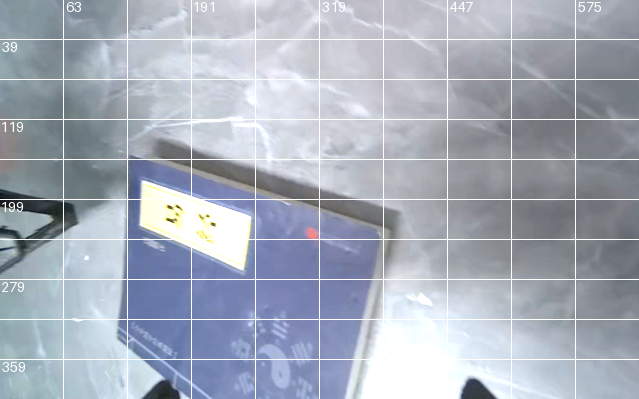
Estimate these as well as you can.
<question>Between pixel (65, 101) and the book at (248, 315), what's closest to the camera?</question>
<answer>The closer one is the book at (248, 315).</answer>
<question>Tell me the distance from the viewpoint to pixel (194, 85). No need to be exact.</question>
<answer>Around 252 millimetres.</answer>
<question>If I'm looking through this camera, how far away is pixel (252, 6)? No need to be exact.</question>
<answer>About 226 millimetres.</answer>
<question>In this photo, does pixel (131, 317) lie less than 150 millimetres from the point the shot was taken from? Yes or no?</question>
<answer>No</answer>
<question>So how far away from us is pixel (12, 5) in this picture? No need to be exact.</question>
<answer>414 millimetres or so.</answer>
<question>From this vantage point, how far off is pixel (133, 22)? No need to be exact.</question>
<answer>The camera is 290 millimetres from pixel (133, 22).</answer>
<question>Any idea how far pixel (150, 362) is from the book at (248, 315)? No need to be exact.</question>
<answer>They're about 100 millimetres apart.</answer>
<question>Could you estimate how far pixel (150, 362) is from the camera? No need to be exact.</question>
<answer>Its depth is about 255 millimetres.</answer>
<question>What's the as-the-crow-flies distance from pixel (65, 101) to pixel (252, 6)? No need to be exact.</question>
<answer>Looks like 232 millimetres.</answer>
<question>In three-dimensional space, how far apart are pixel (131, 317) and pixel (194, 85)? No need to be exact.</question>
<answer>Close to 164 millimetres.</answer>
